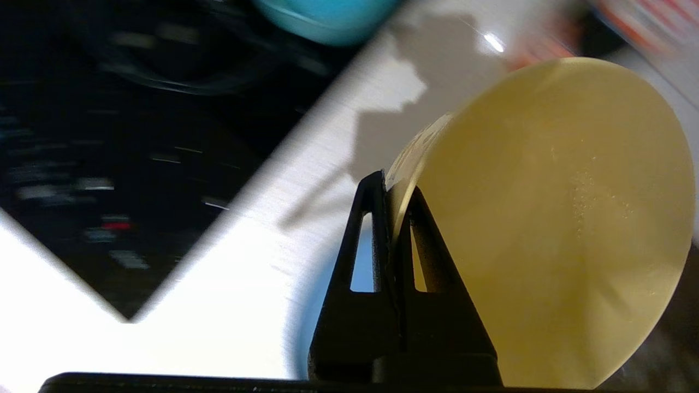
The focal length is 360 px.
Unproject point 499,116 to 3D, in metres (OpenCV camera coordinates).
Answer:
(0.062, -0.034, 0.147)

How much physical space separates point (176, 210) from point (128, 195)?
1.65 inches

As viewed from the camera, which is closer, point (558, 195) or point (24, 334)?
point (558, 195)

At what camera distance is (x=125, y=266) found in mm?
298

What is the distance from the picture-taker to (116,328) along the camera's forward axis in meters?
0.30

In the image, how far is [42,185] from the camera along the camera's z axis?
0.29 m

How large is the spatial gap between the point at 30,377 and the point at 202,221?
19.4 cm

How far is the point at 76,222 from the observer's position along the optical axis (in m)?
0.30

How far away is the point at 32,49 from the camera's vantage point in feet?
0.95

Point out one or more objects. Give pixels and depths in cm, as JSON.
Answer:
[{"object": "pale-yellow bowl", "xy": [546, 219], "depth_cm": 17.2}, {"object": "counter", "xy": [218, 283], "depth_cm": 30.6}]

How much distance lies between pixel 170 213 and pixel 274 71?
150mm

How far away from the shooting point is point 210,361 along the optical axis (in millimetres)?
306

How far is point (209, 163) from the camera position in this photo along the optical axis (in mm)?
301

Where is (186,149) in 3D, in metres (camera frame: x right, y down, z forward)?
(-0.140, -0.043, 0.300)

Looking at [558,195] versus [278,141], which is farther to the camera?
[278,141]

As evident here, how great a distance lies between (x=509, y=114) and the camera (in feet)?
0.48

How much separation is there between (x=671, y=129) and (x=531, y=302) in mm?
93
